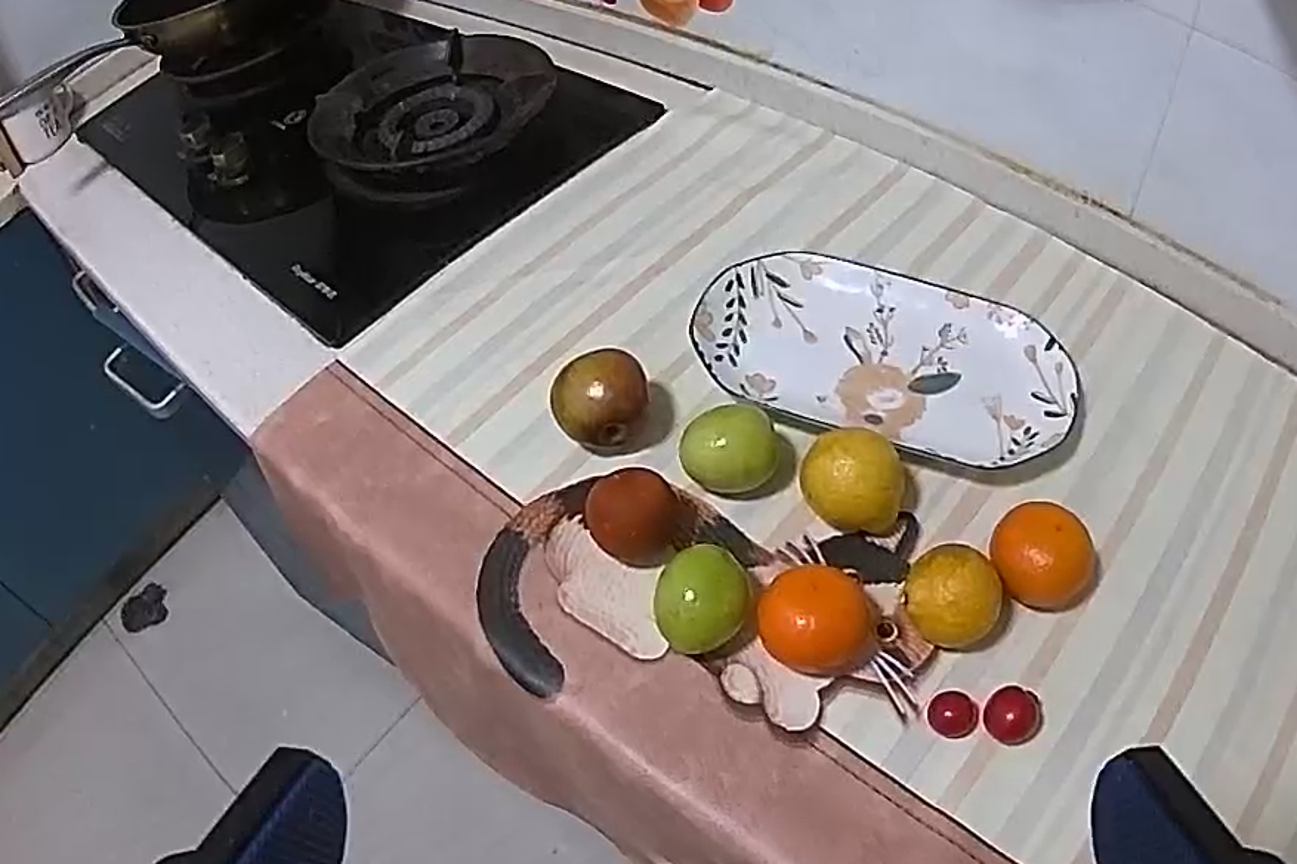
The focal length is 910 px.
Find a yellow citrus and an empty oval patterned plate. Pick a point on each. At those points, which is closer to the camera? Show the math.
Yellow citrus: at (855, 478), depth ≈ 53.6 cm
Empty oval patterned plate: at (885, 360), depth ≈ 64.6 cm
Compare the depths: 53.6 < 64.6
Closer to the camera: yellow citrus
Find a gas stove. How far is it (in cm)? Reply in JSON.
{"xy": [371, 150], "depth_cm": 79.2}
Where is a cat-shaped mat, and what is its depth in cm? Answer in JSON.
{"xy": [623, 616], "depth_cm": 54.3}
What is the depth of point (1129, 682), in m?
0.510
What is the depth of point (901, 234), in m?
0.736
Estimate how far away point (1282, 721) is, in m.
0.488
